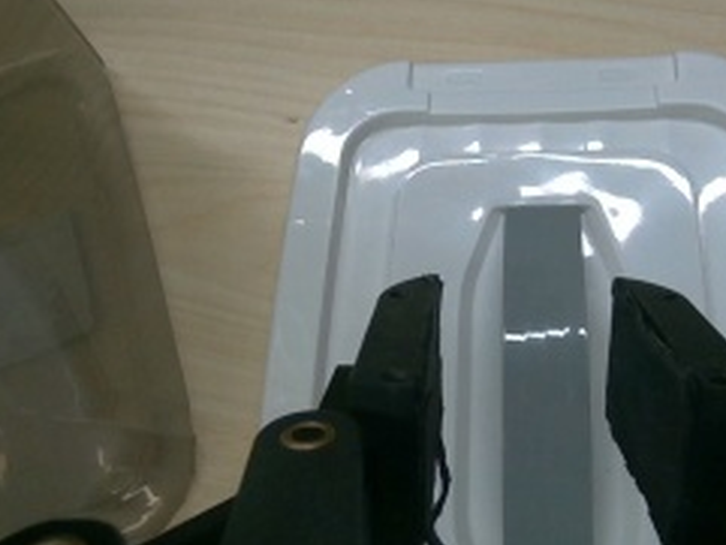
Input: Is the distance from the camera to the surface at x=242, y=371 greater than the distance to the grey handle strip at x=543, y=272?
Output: Yep
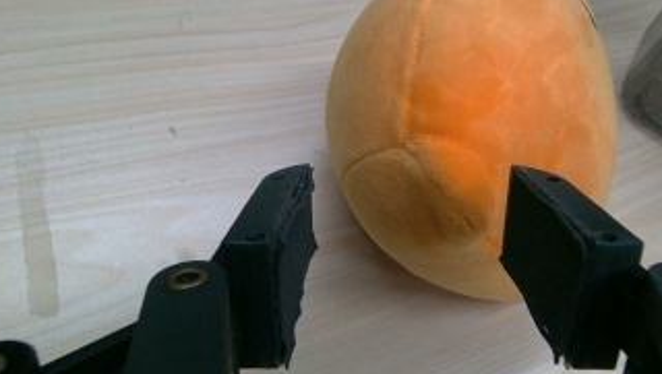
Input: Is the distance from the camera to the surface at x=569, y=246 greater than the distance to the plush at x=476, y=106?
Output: Nope
